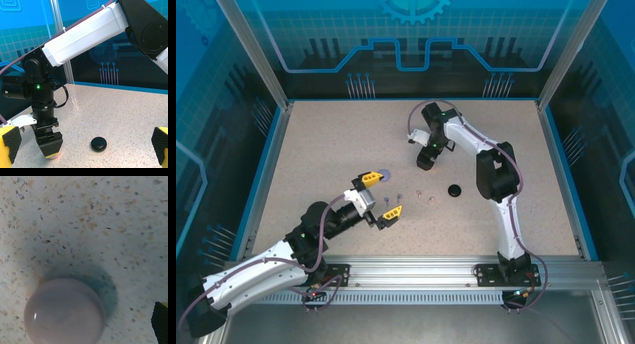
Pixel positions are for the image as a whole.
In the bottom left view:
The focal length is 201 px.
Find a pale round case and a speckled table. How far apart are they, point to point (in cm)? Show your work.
Pale round case: at (64, 314), depth ≈ 11.4 cm
Speckled table: at (116, 180), depth ≈ 11.6 cm
Gap across the image ≈ 8.3 cm
Depth gap = 11.6 − 11.4 = 0.2 cm
Distance = √(gap across the image² + depth gap²) = √(8.3² + 0.2²) = 8.3 cm
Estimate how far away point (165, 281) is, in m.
0.13
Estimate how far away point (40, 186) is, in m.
0.12
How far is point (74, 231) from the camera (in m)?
0.12
